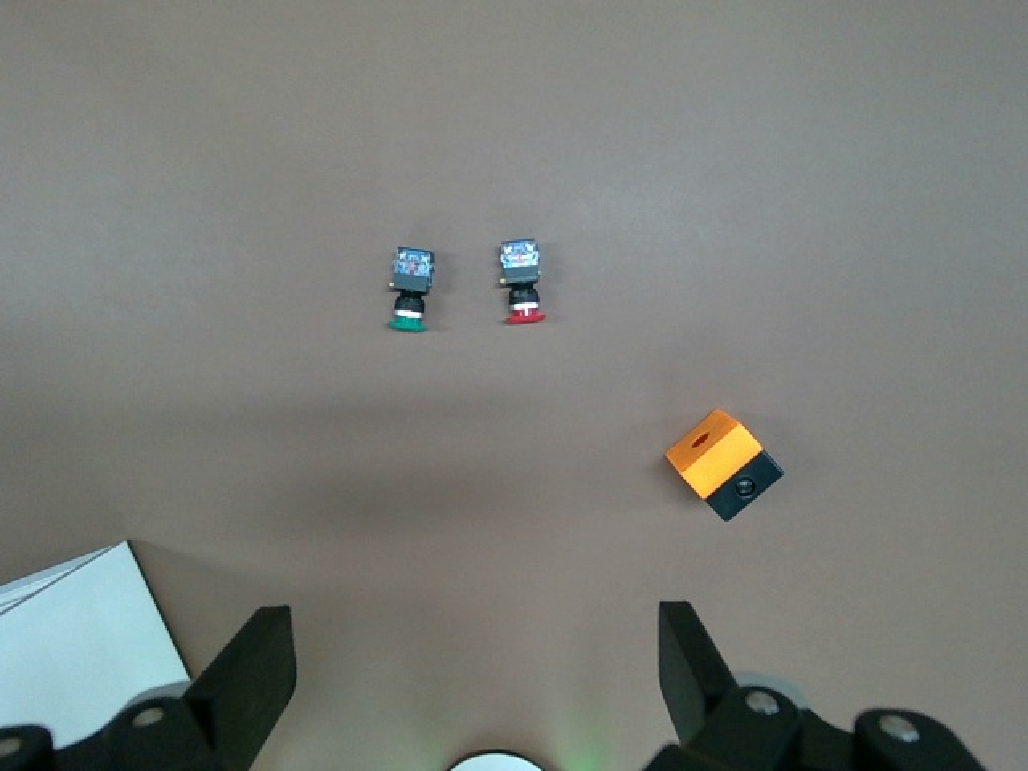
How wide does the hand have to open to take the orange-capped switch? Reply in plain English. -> Side to side, the width of the orange-capped switch is about 8.7 centimeters.
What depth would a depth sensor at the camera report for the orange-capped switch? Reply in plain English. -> From the lens, the orange-capped switch is about 56.9 centimeters away.
